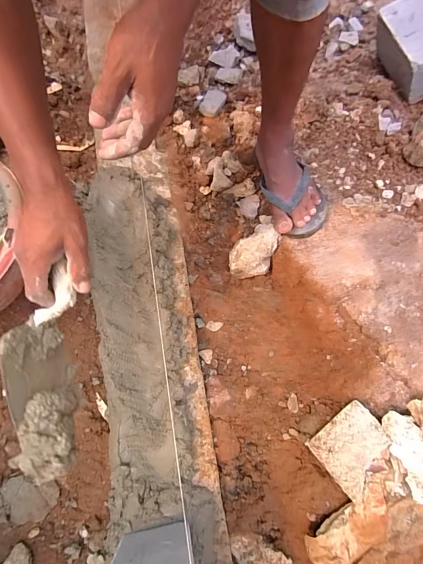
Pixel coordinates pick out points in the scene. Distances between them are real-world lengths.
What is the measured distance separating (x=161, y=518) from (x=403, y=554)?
352 millimetres

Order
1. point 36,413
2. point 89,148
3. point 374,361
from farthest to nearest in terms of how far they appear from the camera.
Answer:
point 89,148 → point 374,361 → point 36,413

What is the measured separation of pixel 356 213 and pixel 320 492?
49.6 cm

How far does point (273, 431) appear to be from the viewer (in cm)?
56.6

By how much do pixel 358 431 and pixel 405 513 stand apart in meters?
0.138

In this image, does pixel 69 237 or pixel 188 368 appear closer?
pixel 69 237

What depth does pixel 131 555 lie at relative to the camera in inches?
15.67

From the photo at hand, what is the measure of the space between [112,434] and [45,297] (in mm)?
291

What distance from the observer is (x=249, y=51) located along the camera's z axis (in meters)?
0.853

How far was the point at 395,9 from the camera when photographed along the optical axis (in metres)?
0.707

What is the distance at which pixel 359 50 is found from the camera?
85.7cm

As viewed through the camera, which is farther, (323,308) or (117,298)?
(117,298)

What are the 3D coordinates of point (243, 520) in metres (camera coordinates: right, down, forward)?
(0.054, 0.401, 0.534)

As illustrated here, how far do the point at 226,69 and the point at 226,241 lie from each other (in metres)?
0.508

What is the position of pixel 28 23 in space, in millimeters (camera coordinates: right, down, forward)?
(-178, -252, 310)

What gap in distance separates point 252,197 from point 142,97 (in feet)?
1.481

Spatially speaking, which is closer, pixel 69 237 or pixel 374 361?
pixel 69 237

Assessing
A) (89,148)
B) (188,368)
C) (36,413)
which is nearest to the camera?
(36,413)

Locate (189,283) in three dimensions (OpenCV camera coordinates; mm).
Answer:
(-47, 3, 674)

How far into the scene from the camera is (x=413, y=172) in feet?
2.185

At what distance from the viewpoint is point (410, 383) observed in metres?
0.499

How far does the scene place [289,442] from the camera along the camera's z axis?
55.0 centimetres

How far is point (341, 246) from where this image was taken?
1.908ft
